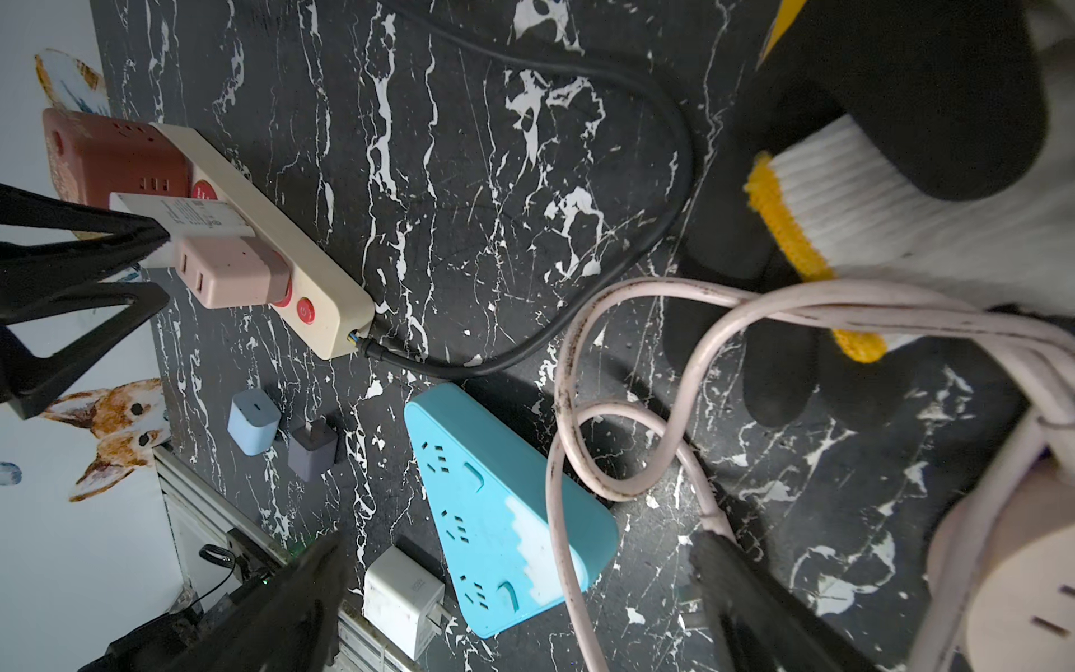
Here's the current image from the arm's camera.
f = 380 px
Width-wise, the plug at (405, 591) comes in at 76 millimetres.
